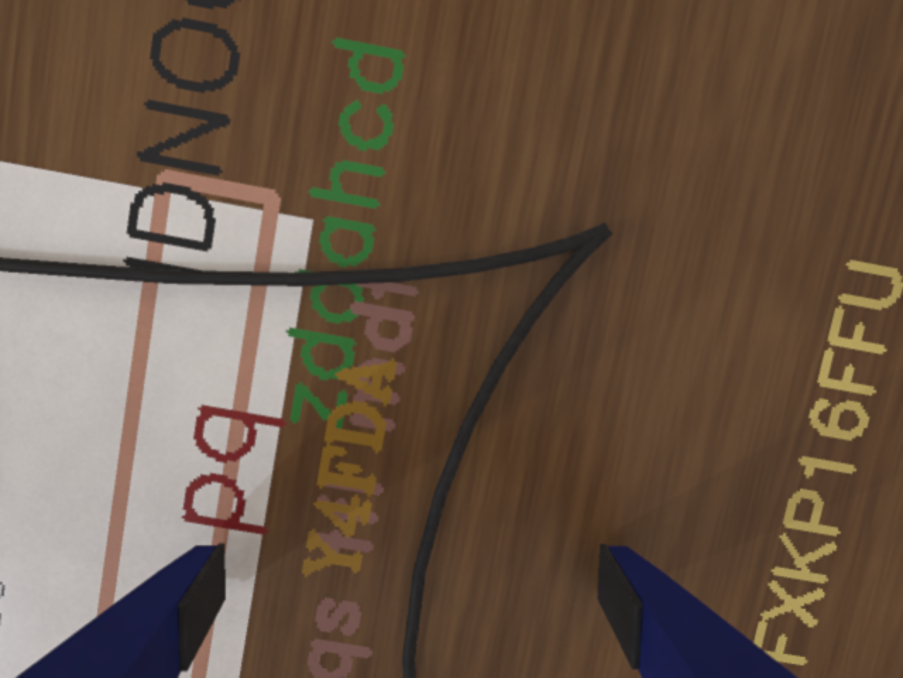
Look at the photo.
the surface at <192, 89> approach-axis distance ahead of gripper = 5 mm
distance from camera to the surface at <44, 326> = 164 mm
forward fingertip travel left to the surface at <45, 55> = 6 mm
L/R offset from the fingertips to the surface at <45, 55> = 75 mm to the left
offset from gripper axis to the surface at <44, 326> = 79 mm to the left, then 54 mm up
